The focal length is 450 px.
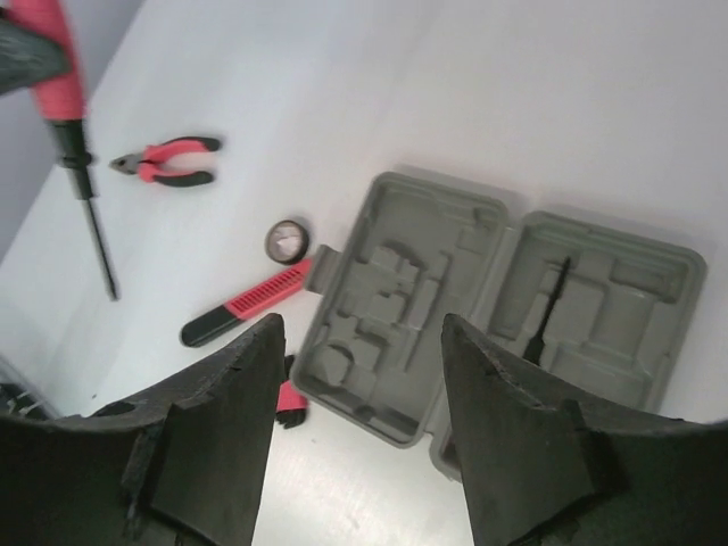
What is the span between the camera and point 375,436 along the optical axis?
1.097 feet

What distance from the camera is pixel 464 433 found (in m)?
0.115

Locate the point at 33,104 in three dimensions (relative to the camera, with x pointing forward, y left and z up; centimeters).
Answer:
(62.2, 47.2, 23.9)

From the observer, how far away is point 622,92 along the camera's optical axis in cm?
34.9

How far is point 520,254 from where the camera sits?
0.338 m

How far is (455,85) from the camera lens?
1.337ft

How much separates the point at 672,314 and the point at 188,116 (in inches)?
20.92

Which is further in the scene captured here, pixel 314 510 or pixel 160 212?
pixel 160 212

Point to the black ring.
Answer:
[287, 239]

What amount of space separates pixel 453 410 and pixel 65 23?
0.225 m

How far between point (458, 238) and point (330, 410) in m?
0.173

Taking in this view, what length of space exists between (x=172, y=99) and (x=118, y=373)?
33.7 centimetres

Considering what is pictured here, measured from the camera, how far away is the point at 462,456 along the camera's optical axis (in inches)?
4.66

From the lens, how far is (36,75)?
0.186 metres

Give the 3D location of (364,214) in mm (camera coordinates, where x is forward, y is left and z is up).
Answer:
(387, 3, 51)

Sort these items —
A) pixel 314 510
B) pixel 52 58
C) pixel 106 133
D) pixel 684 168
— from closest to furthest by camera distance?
pixel 52 58 < pixel 684 168 < pixel 314 510 < pixel 106 133

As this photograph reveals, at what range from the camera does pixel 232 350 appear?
10.7 cm

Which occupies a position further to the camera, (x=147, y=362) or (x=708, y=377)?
(x=147, y=362)
